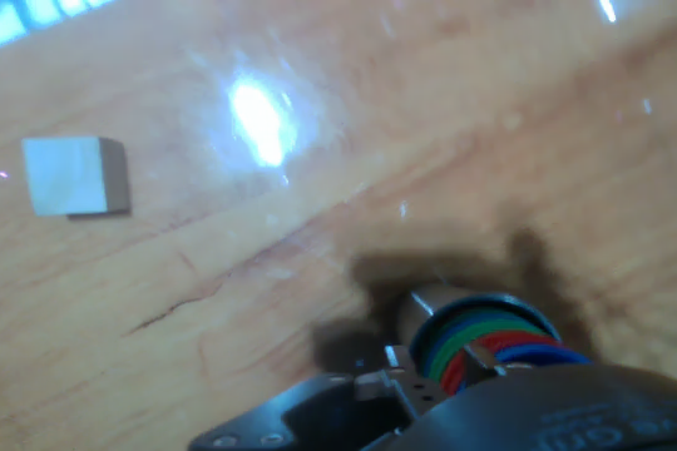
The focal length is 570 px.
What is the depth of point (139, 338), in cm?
42.9
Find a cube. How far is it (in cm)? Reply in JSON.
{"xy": [75, 167], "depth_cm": 36.4}
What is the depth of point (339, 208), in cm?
43.1
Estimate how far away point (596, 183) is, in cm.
44.3
